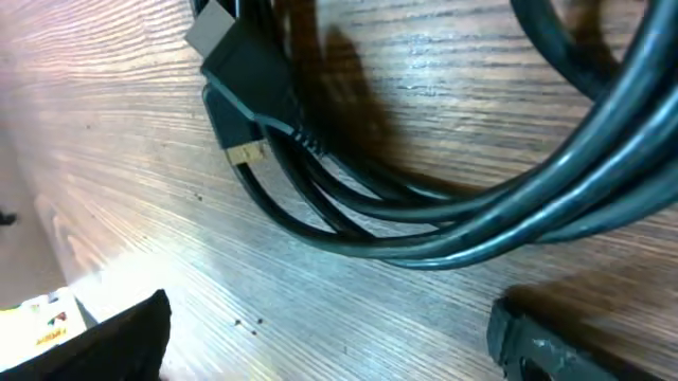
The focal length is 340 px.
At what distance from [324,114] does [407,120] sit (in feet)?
0.100

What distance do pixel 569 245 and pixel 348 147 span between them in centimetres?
6.4

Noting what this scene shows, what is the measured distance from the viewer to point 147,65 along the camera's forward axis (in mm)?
182

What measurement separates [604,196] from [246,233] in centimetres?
14.6

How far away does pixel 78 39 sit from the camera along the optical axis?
0.766ft

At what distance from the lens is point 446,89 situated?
0.283ft

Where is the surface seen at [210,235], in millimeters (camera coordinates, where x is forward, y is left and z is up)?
(199, 73, -27)

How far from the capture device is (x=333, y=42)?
0.339 ft

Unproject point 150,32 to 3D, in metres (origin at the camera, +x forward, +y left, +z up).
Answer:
(0.169, 0.092, 0.078)

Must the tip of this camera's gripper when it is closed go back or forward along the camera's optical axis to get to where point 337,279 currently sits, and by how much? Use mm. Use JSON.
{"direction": "forward", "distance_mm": 43}

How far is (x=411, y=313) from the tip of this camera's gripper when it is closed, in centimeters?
3.6

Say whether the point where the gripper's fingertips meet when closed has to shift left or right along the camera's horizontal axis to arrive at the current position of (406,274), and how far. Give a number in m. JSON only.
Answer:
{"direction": "right", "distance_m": 0.024}

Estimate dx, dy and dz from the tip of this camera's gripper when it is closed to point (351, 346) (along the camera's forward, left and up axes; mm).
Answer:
(52, -7, -32)

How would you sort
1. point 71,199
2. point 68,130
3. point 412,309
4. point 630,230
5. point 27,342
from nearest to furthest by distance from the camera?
point 630,230
point 412,309
point 68,130
point 71,199
point 27,342

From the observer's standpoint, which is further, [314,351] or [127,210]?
[127,210]

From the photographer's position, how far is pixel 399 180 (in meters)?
0.102

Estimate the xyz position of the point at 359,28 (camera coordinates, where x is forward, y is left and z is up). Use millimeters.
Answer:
(96, -7, 45)

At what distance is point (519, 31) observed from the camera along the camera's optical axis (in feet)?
0.238

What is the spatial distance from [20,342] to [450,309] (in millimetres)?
2417

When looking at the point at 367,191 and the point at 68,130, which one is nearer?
the point at 367,191

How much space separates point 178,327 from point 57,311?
205.9cm

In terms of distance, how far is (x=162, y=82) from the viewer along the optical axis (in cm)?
17.7

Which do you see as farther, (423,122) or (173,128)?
(173,128)

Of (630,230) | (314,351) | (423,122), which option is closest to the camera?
(630,230)

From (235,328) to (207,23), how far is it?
0.185m

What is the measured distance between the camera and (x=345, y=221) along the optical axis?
11.2 centimetres

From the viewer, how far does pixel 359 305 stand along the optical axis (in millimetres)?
134
